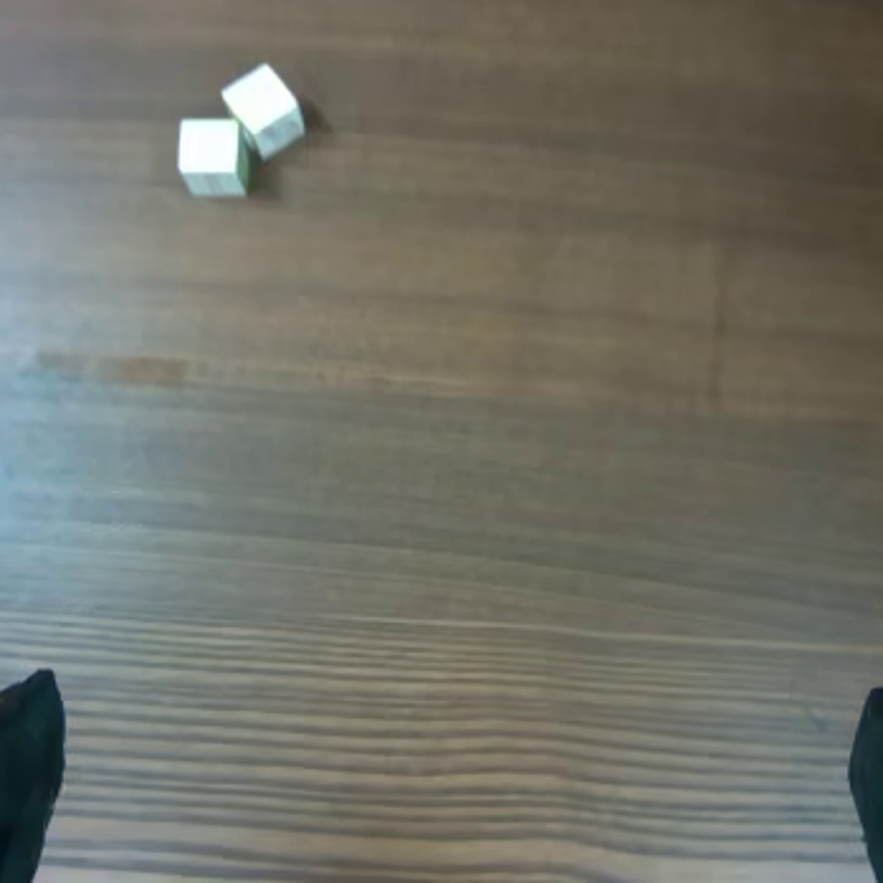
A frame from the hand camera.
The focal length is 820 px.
Question: The lettered cube at x=216, y=158 width? (in centimetres) Just the number.
Answer: 3.7

Question: Tell me how far into the scene the lettered cube at x=216, y=158 sits, measured from the camera. (in centimetres) Just the number.
Answer: 43.5

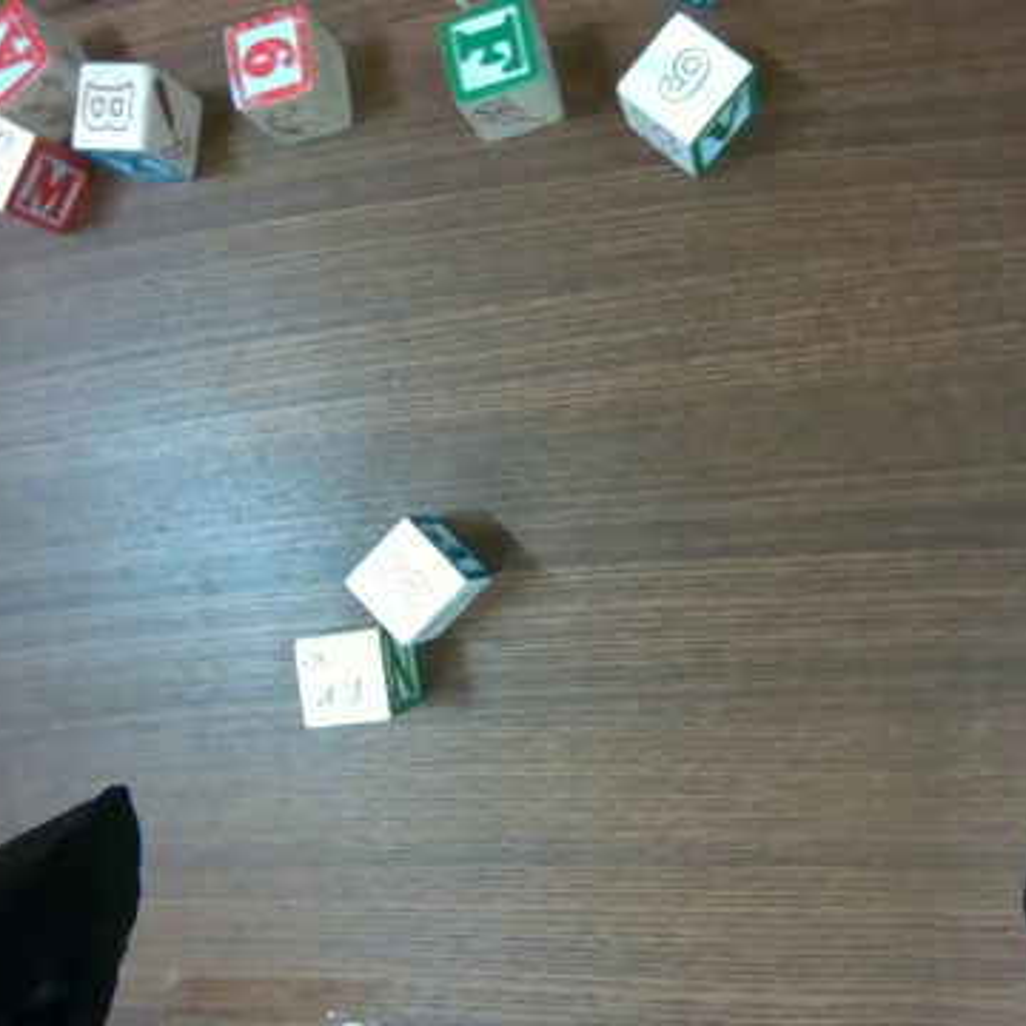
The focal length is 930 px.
Question: The green-and-white cube at x=354, y=668 width? (in centimetres) Just the number.
Answer: 3.7

Question: Tell me how far into the scene the lettered cube at x=494, y=47 sits, measured from the camera. (in centimetres) Just the number.
Answer: 29.1

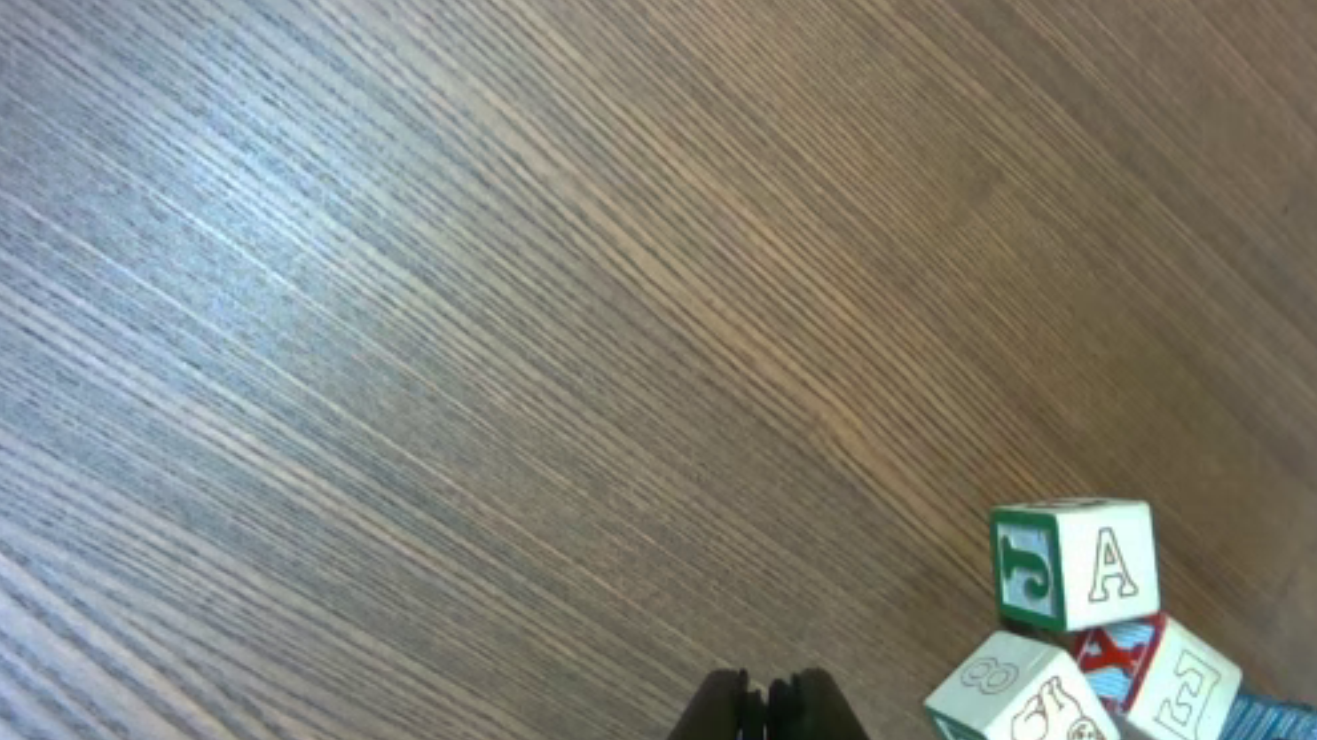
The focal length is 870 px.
Question: Tell me how far into the scene the lettered cube at x=1076, y=544 sits, measured from the camera. (in centimetres) Just the number.
Answer: 21.5

